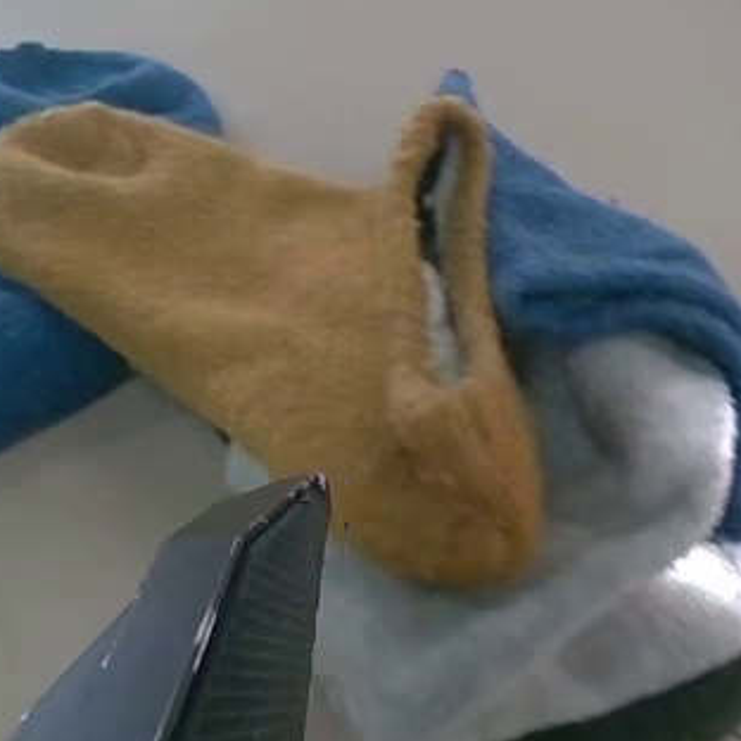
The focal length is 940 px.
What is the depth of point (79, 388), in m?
0.20
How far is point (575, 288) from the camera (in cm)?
15.5
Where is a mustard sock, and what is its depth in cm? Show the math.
Position in the image: (255, 283)
Edge pixels: (206, 417), (449, 99)
Size in pixels = √((449 − 206)² + (417 − 99)²) = 400 px
True size ≈ 7.7 cm
Distance = focal length × true size / size in pixels = 940 × 7.7 / 400 = 18.1 cm
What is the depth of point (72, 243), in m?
0.20
